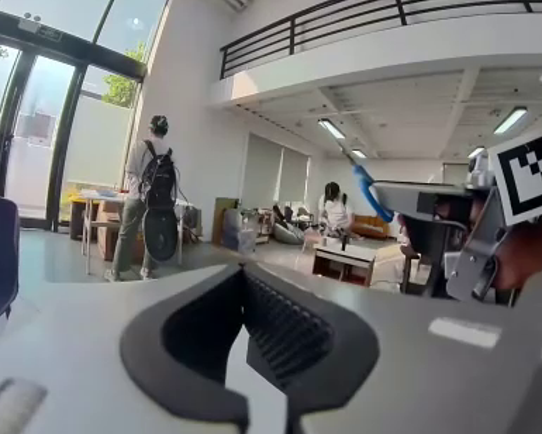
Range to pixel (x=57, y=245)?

Looking through the camera, pixel (x=57, y=245) is about 1.834 m away.

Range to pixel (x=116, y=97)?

Looking through the camera, pixel (x=116, y=97) is about 2.282 m away.

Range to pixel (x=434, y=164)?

Looking through the camera, pixel (x=434, y=164) is about 4.944 m away.

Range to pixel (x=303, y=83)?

Looking through the camera, pixel (x=303, y=83) is about 2.308 m away.

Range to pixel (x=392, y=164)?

Looking through the camera, pixel (x=392, y=164) is about 5.513 m away.

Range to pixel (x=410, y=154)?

Looking through the camera, pixel (x=410, y=154) is about 5.178 m away.

